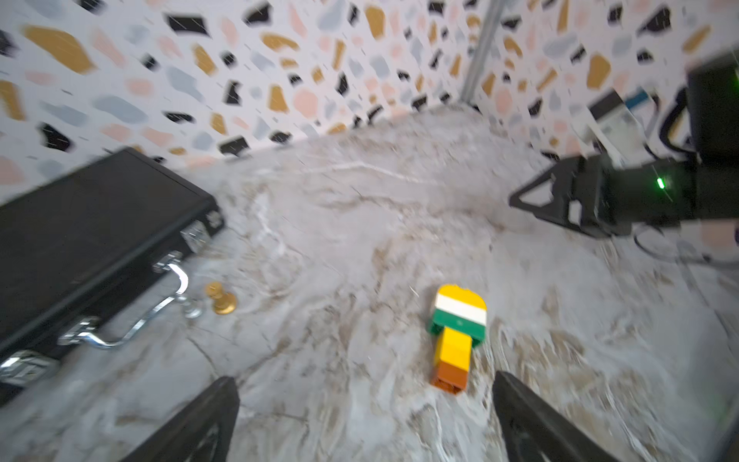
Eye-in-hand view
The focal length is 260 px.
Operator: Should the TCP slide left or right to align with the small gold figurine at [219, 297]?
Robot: left
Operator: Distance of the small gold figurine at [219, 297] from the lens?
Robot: 32.3 centimetres
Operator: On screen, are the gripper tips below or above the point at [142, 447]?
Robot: above
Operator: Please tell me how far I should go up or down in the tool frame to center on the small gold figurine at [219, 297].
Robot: 11.8 centimetres down
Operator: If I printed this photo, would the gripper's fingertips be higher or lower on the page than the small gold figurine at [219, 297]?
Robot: lower
